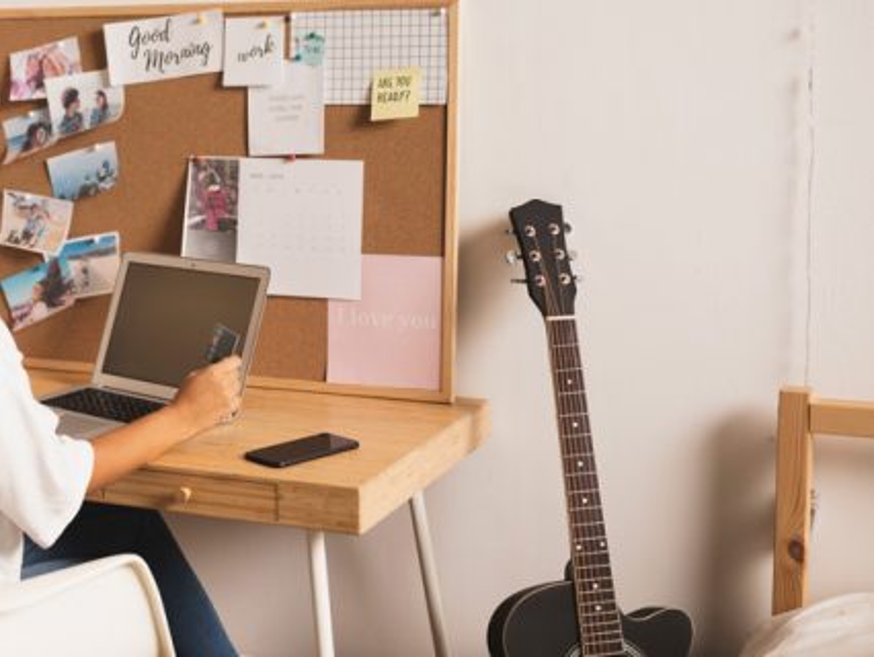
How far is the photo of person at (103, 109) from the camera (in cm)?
236.9
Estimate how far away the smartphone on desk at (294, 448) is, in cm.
186.8
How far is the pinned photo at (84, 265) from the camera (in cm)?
241.4
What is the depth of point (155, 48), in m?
2.311
